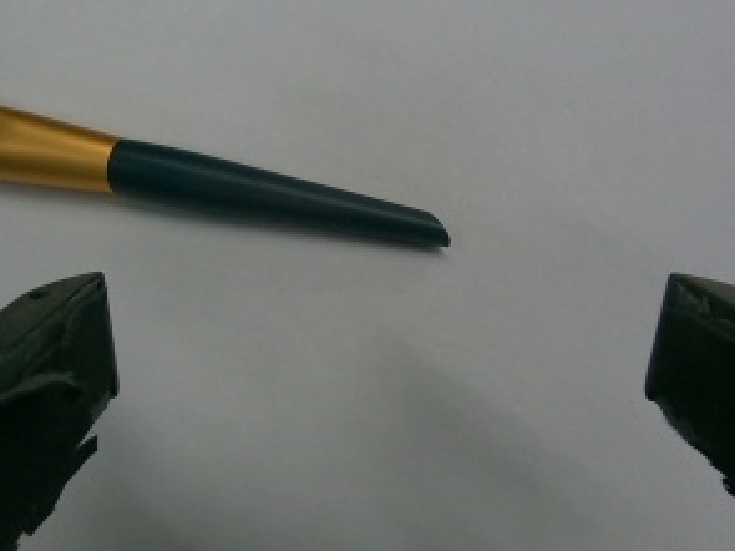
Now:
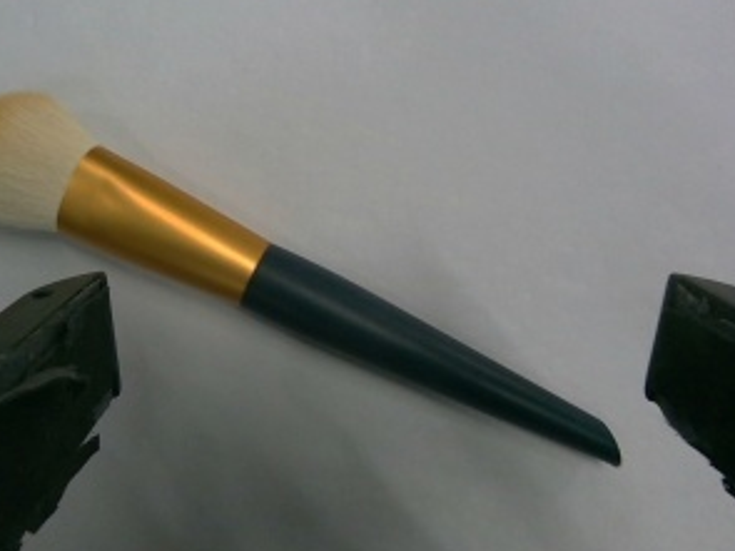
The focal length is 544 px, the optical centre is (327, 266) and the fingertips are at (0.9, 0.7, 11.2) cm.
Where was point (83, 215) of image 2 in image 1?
out of view
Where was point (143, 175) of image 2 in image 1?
[19, 113]
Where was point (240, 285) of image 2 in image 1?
[103, 167]
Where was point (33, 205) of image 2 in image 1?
out of view
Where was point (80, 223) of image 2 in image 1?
out of view
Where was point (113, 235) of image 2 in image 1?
[7, 158]
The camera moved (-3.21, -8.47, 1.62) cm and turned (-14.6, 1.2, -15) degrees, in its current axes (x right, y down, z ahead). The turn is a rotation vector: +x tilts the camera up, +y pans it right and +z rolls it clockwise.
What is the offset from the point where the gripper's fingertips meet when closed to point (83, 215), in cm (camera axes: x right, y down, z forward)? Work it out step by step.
Same point in image 1: out of view, so can't triangulate
Depth ~ 12.1 cm
Right of the camera = (x - centre x) * depth / focal length = (83 - 327) * 12.1 / 544 = -5.4 cm
Down from the camera = (y - centre y) * depth / focal length = (215 - 266) * 12.1 / 544 = -1.1 cm
From the fingertips = (right, down, depth) - fingertips = (-5.4, -1.1, 12.1) - (0.9, 0.7, 11.2) = (-6.3, -1.8, 0.9) cm
Is that point where the fingertips would close? no
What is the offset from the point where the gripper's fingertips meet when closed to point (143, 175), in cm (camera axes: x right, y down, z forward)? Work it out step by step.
Same point in image 1: (19, 113)
Lens distortion: small
Without the rotation = (19, 113) rotated by (14.6, -1.2, 15) degrees = (38, -146)
Parallax in y = -146 - 175 = -321 px
Pixels from centre = -146 - 266 = -412 px
Depth = (focal length * move down - pixels from centre * move ahead) / parallax = (544 * (-8.47) - (-412) * 1.62) / (-321) = (-4607.68 - (-667.44)) / (-321) = -3940.24 / (-321) = 12.3 cm
Right of the camera = (x - centre x) * depth / focal length = (143 - 327) * 12.3 / 544 = -4.2 cm
Down from the camera = (y - centre y) * depth / focal length = (175 - 266) * 12.3 / 544 = -2.1 cm
From the fingertips = (right, down, depth) - fingertips = (-4.2, -2.1, 12.3) - (0.9, 0.7, 11.2) = (-5.1, -2.8, 1.1) cm
Is that point where the fingertips would close? no
